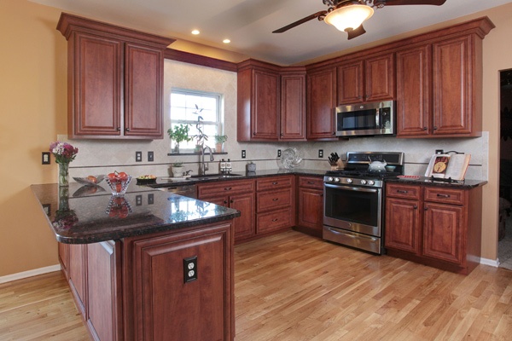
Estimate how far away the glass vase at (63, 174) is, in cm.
284.8
